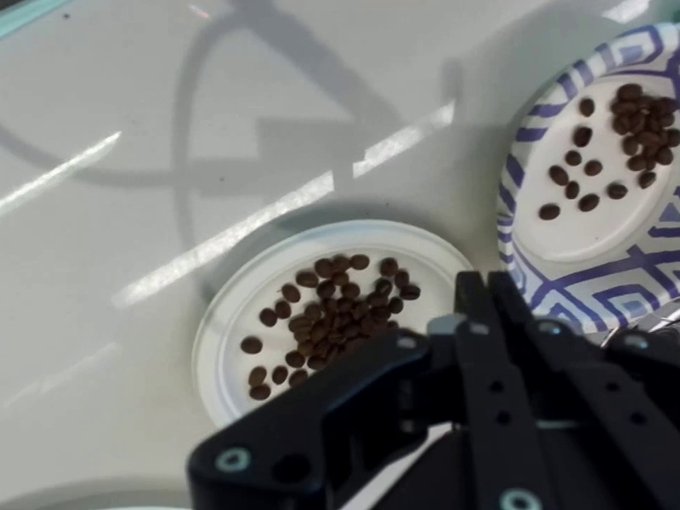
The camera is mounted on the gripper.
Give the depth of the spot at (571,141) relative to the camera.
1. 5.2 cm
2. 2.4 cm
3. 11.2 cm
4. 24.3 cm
4
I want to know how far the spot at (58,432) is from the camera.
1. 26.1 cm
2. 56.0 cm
1
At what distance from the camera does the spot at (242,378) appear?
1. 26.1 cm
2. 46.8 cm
1
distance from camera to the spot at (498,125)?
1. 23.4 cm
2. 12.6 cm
1
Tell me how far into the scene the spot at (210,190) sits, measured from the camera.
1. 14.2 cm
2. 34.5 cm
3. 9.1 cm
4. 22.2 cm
4
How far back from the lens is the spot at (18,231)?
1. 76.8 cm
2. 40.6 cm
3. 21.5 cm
3
